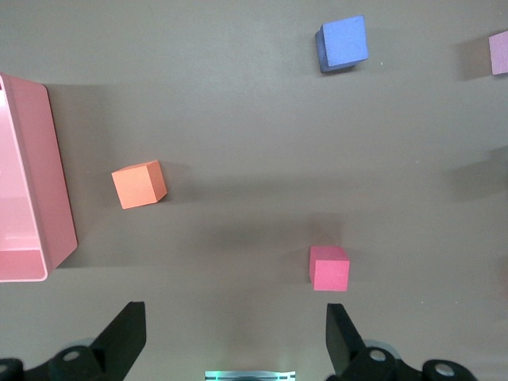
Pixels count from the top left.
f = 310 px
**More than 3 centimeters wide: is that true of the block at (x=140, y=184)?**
yep

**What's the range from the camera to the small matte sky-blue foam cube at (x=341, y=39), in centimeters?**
around 43.4 centimeters

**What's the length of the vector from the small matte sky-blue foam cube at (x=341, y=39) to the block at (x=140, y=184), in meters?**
around 0.375 meters

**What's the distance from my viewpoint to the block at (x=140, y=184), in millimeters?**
around 494 millimeters

